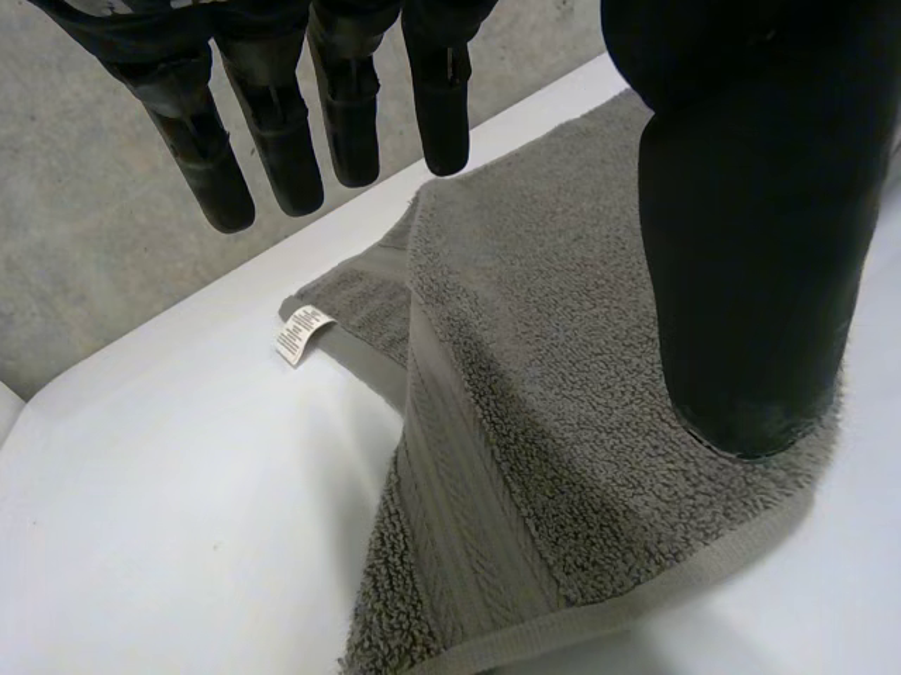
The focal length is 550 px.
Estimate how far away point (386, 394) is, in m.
0.290
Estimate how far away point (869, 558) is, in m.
0.139
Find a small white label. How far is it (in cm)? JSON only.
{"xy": [307, 319], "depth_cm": 37.1}
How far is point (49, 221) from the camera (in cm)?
55.5
